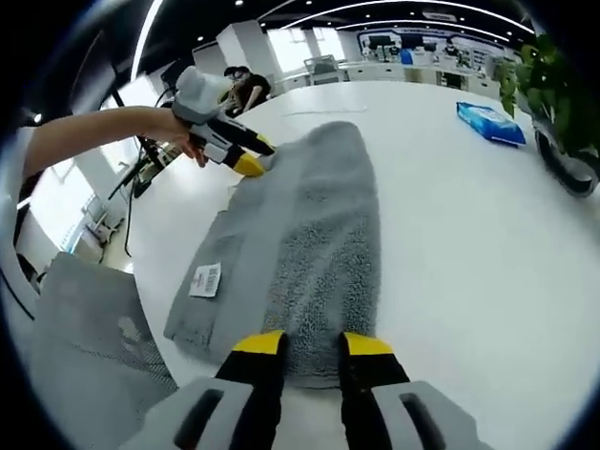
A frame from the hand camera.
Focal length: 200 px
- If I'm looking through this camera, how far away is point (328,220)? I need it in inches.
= 6.3
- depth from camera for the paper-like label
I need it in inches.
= 6.7
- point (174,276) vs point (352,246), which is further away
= point (174,276)
